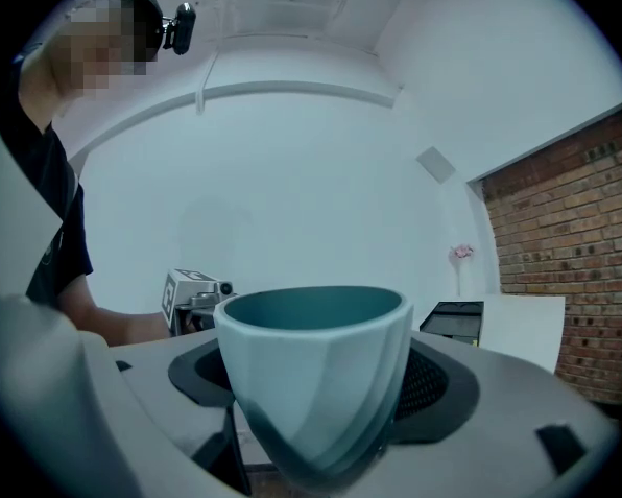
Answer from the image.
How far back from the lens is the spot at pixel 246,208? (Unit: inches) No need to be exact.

22

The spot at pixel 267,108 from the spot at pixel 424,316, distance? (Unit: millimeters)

1300

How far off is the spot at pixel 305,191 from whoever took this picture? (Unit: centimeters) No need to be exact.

60

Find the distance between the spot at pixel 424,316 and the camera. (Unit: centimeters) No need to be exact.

64

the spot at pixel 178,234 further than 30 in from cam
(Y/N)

N.

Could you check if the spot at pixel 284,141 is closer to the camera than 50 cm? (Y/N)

N.

